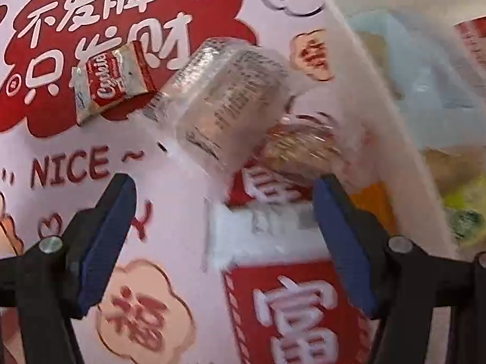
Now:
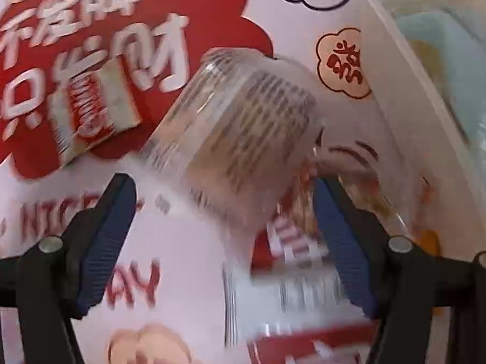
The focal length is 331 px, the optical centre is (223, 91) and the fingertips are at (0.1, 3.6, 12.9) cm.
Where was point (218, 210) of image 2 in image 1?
[204, 158]
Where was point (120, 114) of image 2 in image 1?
[132, 83]
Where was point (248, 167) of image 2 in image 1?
[230, 127]
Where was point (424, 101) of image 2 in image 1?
[370, 78]
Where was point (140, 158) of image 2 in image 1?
[145, 119]
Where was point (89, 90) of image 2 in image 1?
[106, 65]
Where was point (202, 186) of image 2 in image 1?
[192, 141]
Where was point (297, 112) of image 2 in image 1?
[271, 79]
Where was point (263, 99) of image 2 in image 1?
[246, 75]
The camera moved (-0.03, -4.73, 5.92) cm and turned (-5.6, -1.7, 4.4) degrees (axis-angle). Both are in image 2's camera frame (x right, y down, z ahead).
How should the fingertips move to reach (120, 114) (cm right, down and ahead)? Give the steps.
Match in image 1: (132, 83)
Lens distortion: small
Without the rotation = (132, 83) rotated by (5.6, 1.7, -4.4) degrees = (140, 57)
Shift in y = 57 - 114 = -57 px
Pixels from centre = 57 - 91 = -34 px
Depth = (focal length * move down - pixels from centre * move ahead) / shift = (331 * (-4.73) - (-34) * 5.92) / (-57) = (-1565.63 - (-201.28)) / (-57) = -1364.35 / (-57) = 23.9 cm
Right of the camera ≈ -7.8 cm
Down from the camera ≈ 1.7 cm
From the fingertips = (right, down, depth) - fingertips = (-7.8, 1.7, 23.9) - (0.1, 3.6, 12.9) = (-7.9, -1.9, 11.0) cm
If I closed now, would that point be between the fingertips? no
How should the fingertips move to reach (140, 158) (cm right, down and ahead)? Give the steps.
Match in image 1: (145, 119)
Lens distortion: small
Without the rotation = (145, 119) rotated by (5.6, 1.7, -4.4) degrees = (157, 92)
Shift in y = 92 - 158 = -66 px
Pixels from centre = 92 - 91 = 1 px
Depth = (focal length * move down - pixels from centre * move ahead) / shift = (331 * (-4.73) - 1 * 5.92) / (-66) = (-1565.63 - 5.92) / (-66) = -1571.55 / (-66) = 23.8 cm
Right of the camera ≈ -6.2 cm
Down from the camera ≈ 5.0 cm
From the fingertips = (right, down, depth) - fingertips = (-6.2, 5.0, 23.8) - (0.1, 3.6, 12.9) = (-6.3, 1.4, 10.9) cm
If I closed now, would that point be between the fingertips? no
